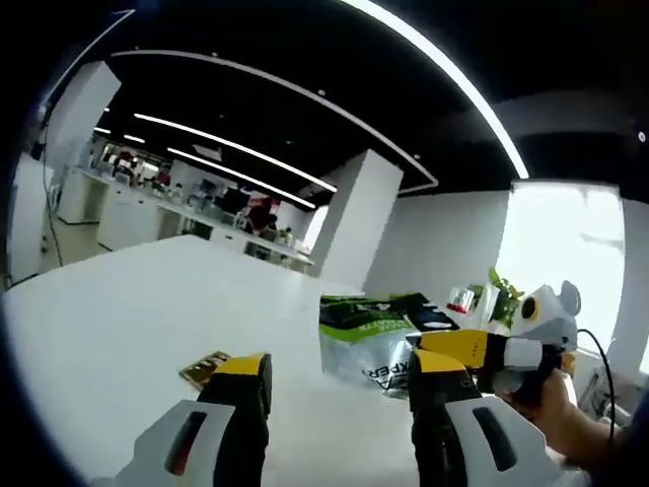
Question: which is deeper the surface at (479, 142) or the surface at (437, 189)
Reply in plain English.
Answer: It would be the surface at (437, 189).

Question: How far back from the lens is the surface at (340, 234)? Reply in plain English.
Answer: Around 9.2ft.

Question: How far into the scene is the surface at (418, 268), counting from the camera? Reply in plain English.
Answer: 9.6ft or so.

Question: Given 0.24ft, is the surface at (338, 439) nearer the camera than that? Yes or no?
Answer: No.

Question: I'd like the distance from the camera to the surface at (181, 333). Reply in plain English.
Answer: 0.6ft.

